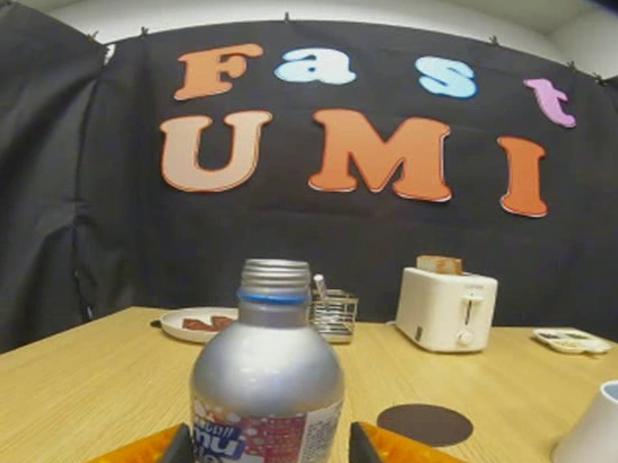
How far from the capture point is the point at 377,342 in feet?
2.085

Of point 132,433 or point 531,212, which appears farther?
point 531,212

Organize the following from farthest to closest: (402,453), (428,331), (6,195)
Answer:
(6,195) → (428,331) → (402,453)

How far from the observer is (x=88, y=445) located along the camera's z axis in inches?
8.75

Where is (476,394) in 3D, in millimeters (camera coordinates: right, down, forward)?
(225, 225, 399)

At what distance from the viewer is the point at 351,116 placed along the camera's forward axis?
98.5 centimetres

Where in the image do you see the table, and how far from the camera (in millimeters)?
[70, 389], 321 millimeters

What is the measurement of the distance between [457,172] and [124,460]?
1013 millimetres

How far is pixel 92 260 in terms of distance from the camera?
94.1cm

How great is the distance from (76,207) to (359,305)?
868mm

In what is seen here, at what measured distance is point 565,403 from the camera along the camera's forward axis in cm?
35.6

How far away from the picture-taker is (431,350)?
1.920ft

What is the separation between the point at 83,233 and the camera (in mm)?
940

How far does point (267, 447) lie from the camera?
128mm

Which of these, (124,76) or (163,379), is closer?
(163,379)

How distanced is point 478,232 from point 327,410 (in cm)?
90.3

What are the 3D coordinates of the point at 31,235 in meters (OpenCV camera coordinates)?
(-0.733, -0.028, 0.793)

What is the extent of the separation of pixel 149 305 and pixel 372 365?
725mm
